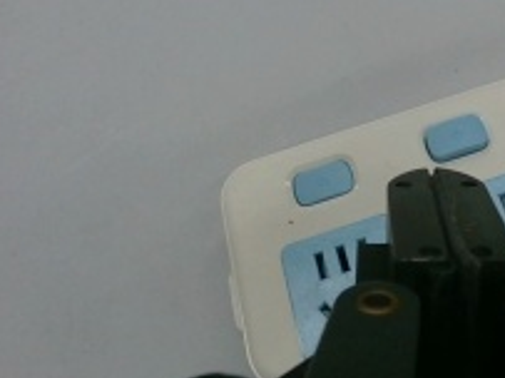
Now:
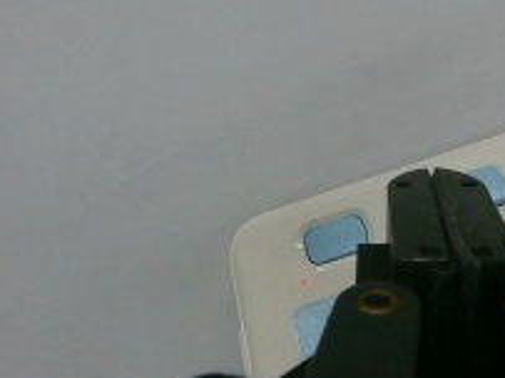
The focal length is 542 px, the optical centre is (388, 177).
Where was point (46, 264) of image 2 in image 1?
[39, 220]
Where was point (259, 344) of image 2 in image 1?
[248, 280]
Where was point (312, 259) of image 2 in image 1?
[299, 201]
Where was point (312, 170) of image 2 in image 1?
[300, 129]
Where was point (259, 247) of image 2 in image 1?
[249, 191]
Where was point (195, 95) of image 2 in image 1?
[187, 61]
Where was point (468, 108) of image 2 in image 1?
[452, 71]
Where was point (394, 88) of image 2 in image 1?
[380, 53]
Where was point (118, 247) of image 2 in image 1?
[110, 203]
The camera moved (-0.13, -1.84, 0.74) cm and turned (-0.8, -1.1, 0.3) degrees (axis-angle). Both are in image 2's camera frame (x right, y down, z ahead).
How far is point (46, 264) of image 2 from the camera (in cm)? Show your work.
In image 1: (39, 220)
Lens distortion: small
Corrected for the turn = (39, 220) rotated by (0.8, 1.1, -0.3) degrees = (54, 214)
Parallax in y = 214 − 264 = -50 px
Pixels from centre = 214 − 177 = 37 px
Depth = (focal length × move down − pixels from centre × move ahead) ÷ parallax = (542 × (-1.84) − 37 × 0.74) ÷ (-50) = (-997.28 − 27.38) ÷ (-50) = -1024.66 ÷ (-50) = 20.5 cm
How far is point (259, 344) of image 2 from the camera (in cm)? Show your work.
In image 1: (248, 280)
Lens distortion: small
Corrected for the turn = (248, 280) rotated by (0.8, 1.1, -0.3) degrees = (260, 272)
Parallax in y = 272 − 344 = -72 px
Pixels from centre = 272 − 177 = 95 px
Depth = (focal length × move down − pixels from centre × move ahead) ÷ parallax = (542 × (-1.84) − 95 × 0.74) ÷ (-72) = (-997.28 − 70.3) ÷ (-72) = -1067.58 ÷ (-72) = 14.8 cm
